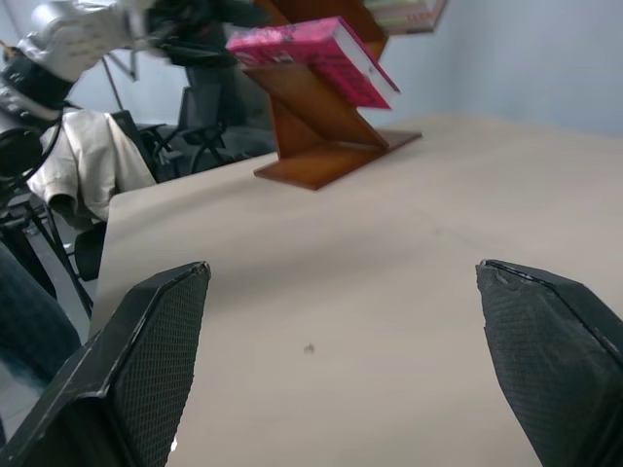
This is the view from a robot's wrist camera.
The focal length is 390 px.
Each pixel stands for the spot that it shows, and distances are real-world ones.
Point [34, 101] and point [120, 222] sit about 26 centimetres from each other.
Point [19, 119] sits 41 centimetres from the camera.
Point [489, 342] has a depth from the camera of 9 centimetres.
From the lens, point [120, 222] is about 64 centimetres away.
The direct distance between point [489, 342] and point [565, 282] works out to 3 centimetres.
The segment joining point [19, 119] and point [433, 17] has a length of 54 centimetres.
